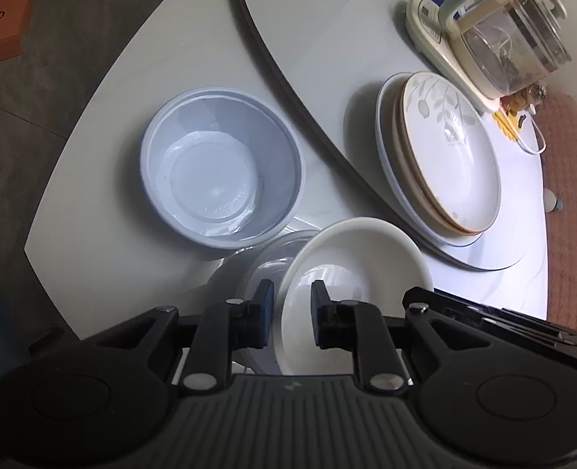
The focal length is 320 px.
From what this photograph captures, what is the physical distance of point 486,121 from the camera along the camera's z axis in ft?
1.502

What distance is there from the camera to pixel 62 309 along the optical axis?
0.180m

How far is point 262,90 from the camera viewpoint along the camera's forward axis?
284mm

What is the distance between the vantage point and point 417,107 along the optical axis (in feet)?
1.016

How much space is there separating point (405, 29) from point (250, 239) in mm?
421

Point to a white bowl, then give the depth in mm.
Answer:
[354, 261], 200 mm

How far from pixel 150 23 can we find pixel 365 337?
32.2cm

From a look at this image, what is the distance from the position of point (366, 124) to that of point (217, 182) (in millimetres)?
165

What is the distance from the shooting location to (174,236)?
0.743ft

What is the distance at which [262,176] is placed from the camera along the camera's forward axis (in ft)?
0.867

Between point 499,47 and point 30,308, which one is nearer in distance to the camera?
point 499,47

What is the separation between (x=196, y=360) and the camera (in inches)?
2.79

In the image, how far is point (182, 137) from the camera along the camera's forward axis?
0.239 m

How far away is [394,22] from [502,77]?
0.621 ft

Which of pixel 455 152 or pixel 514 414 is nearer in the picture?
pixel 514 414

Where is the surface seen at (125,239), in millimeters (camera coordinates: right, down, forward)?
(-119, 5, 210)

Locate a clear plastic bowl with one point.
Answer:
(252, 270)

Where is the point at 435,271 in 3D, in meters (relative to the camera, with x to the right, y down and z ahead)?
(0.170, 0.045, 0.342)
